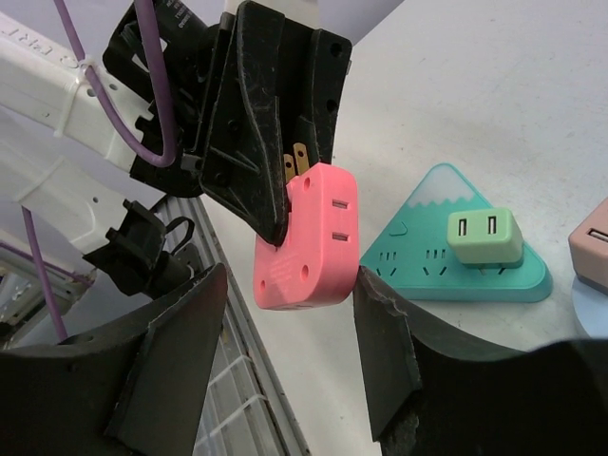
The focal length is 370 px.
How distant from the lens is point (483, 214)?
0.240 m

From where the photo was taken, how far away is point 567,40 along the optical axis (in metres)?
0.405

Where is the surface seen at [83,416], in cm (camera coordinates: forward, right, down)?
(5.9, -3.5, 2.9)

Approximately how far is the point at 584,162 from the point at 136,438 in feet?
1.216

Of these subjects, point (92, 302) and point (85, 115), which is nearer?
point (85, 115)

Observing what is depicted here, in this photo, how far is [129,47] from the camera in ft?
0.808

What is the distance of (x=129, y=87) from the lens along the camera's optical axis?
278mm

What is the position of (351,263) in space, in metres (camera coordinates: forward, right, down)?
(0.134, 0.017, 0.011)

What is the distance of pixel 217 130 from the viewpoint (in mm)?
200

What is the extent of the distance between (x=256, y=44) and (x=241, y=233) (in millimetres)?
384

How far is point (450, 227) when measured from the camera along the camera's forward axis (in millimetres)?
249

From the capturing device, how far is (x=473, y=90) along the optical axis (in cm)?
44.4

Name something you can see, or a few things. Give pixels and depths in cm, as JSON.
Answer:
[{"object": "teal triangular power strip", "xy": [427, 261], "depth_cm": 29.7}, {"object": "brass prongs", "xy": [300, 161], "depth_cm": 17.8}, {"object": "pink plug adapter", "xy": [309, 237], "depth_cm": 14.0}, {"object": "pale green adapter", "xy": [485, 236], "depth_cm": 23.3}]

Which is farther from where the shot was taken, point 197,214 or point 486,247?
point 197,214

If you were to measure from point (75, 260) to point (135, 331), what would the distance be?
0.791 metres

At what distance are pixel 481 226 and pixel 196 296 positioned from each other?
0.195 m

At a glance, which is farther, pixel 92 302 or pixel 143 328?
pixel 92 302

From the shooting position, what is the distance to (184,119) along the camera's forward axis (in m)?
0.276
